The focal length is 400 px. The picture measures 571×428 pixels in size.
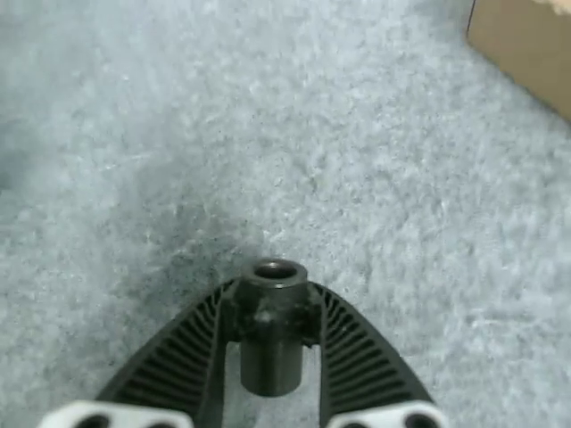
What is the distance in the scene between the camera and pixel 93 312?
0.192 meters

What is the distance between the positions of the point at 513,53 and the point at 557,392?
15.2 cm

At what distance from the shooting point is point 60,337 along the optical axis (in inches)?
7.45

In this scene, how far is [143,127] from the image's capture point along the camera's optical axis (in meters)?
0.239

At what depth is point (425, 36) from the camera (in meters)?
0.231

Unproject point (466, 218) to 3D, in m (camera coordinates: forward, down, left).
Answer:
(0.180, 0.002, -0.076)

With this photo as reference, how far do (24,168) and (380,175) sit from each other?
0.687 ft

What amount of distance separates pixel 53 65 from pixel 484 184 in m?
0.288

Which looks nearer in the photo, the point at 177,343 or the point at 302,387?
the point at 177,343

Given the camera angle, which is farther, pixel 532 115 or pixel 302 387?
pixel 532 115

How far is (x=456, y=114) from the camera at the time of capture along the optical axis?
20.4 centimetres

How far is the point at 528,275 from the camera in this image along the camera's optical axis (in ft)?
0.541

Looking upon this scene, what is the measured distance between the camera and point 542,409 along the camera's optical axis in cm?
14.4

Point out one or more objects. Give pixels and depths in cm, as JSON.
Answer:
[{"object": "black sleeve", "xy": [272, 312], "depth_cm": 10.1}]

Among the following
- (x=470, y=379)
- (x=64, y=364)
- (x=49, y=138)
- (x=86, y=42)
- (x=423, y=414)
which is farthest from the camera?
(x=86, y=42)

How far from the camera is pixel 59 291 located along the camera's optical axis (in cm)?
20.0

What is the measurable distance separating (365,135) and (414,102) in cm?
3.2

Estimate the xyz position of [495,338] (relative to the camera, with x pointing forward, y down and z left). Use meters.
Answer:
(0.157, 0.048, -0.077)
